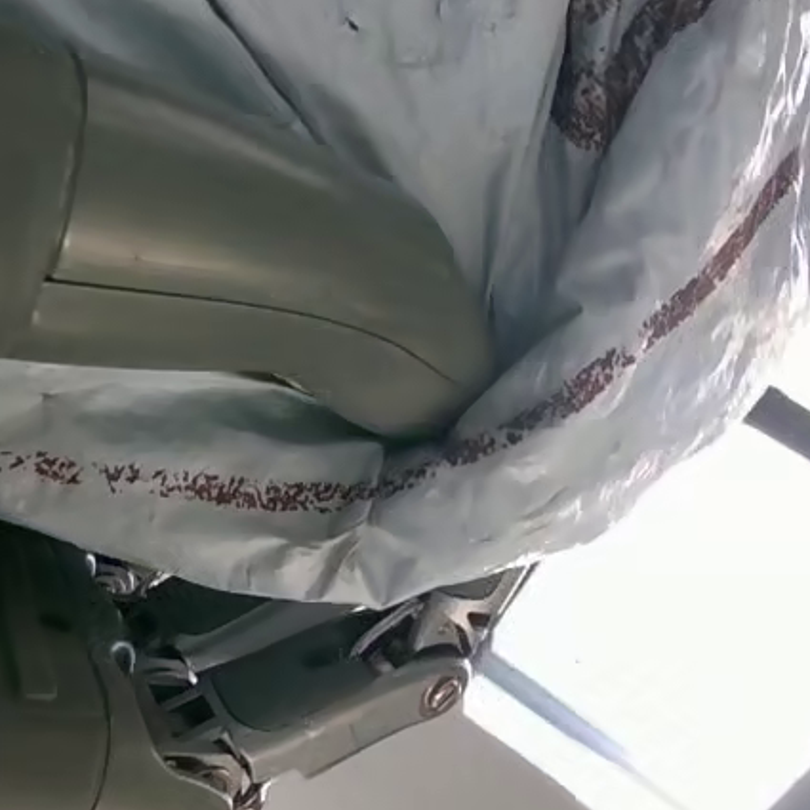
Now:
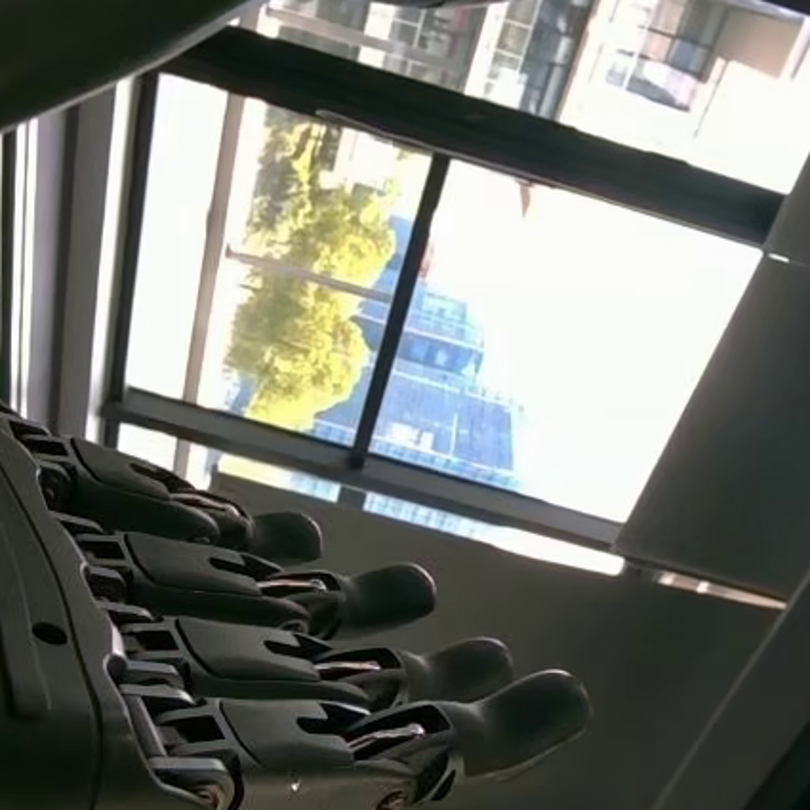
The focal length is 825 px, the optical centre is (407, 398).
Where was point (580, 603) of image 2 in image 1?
out of view
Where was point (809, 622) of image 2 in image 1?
out of view
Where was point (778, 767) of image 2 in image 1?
out of view
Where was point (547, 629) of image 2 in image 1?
out of view
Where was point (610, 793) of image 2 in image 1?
out of view
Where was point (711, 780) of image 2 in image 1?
out of view
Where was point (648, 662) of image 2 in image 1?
out of view
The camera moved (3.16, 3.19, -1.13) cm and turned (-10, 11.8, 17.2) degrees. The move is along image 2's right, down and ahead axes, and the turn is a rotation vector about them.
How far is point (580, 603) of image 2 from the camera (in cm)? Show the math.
Same point in image 1: out of view, so can't triangulate
Depth by eye: about 290.6 cm
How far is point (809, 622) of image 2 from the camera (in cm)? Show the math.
Same point in image 1: out of view, so can't triangulate
Depth by eye: about 273.0 cm
